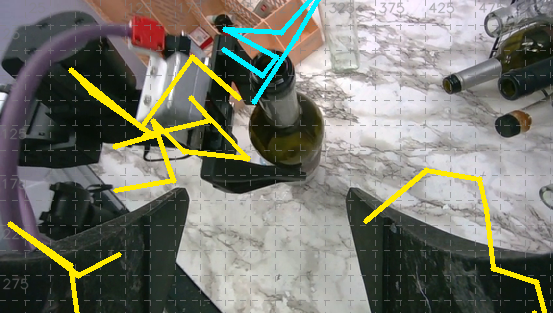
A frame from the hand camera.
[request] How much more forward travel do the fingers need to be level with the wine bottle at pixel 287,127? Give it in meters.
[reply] 0.087 m
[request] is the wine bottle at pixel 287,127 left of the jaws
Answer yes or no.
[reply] no
